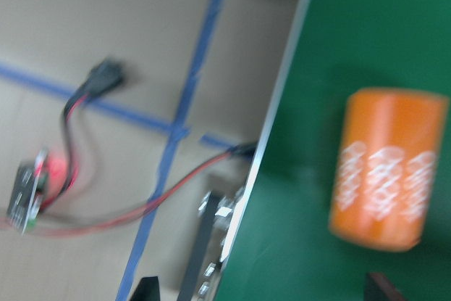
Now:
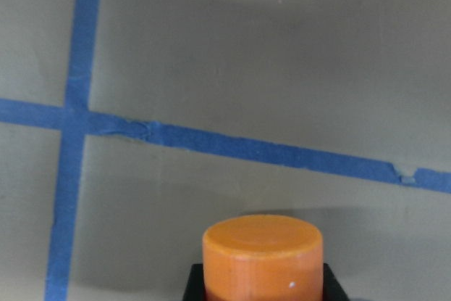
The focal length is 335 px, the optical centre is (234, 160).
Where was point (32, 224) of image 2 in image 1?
out of view
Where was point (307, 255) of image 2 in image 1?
out of view
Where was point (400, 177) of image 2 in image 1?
out of view
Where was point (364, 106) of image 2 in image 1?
out of view
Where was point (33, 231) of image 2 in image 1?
out of view
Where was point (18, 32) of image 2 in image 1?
[91, 289]
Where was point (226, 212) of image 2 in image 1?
out of view
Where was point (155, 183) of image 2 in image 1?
out of view
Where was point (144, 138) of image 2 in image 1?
out of view
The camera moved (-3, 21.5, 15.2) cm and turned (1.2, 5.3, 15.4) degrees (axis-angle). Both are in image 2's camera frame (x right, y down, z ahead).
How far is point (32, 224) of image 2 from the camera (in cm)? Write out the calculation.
In image 1: out of view, so can't triangulate
Depth: about 15.4 cm
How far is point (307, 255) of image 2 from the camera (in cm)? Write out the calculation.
In image 1: out of view, so can't triangulate
Depth: about 12.3 cm
